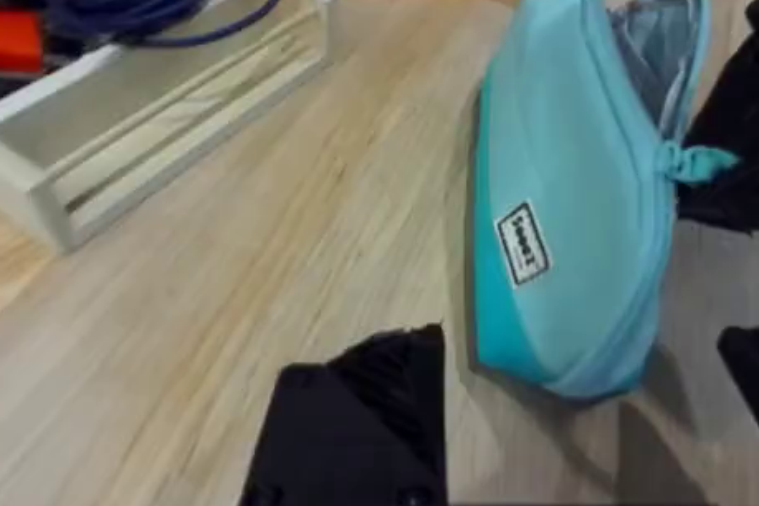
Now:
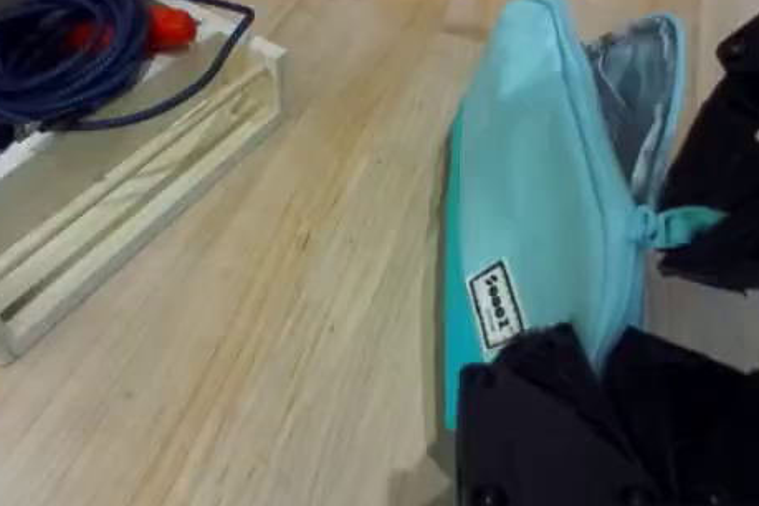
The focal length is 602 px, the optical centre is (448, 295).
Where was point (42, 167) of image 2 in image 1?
[109, 79]
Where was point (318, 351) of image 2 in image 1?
[346, 272]
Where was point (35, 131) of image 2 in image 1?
[107, 43]
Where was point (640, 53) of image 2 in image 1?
[665, 17]
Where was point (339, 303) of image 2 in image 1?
[369, 232]
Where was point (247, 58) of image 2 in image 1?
out of view
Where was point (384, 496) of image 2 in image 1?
hidden
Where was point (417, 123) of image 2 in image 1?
[454, 78]
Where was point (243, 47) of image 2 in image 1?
out of view
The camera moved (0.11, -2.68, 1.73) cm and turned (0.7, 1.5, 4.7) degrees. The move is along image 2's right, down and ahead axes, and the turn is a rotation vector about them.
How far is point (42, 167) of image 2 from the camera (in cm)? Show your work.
Same point in image 1: (109, 79)
Lens distortion: small
Without the rotation = (109, 79) rotated by (-0.7, -1.5, -4.7) degrees = (73, 113)
Disparity in y = 113 − 167 = -54 px
Pixels from centre = 113 − 295 = -182 px
Depth = (focal length × move down − pixels from centre × move ahead) / disparity = (602 × (-2.68) − (-182) × 1.73) / (-54) = (-1613.36 − (-314.86)) / (-54) = -1298.5 / (-54) = 24.0 cm
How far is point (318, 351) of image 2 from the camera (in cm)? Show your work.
Same point in image 1: (346, 272)
Lens distortion: small
Without the rotation = (346, 272) rotated by (-0.7, -1.5, -4.7) degrees = (329, 288)
Disparity in y = 288 − 351 = -63 px
Pixels from centre = 288 − 295 = -7 px
Depth = (focal length × move down − pixels from centre × move ahead) / disparity = (602 × (-2.68) − (-7) × 1.73) / (-63) = (-1613.36 − (-12.11)) / (-63) = -1601.25 / (-63) = 25.4 cm
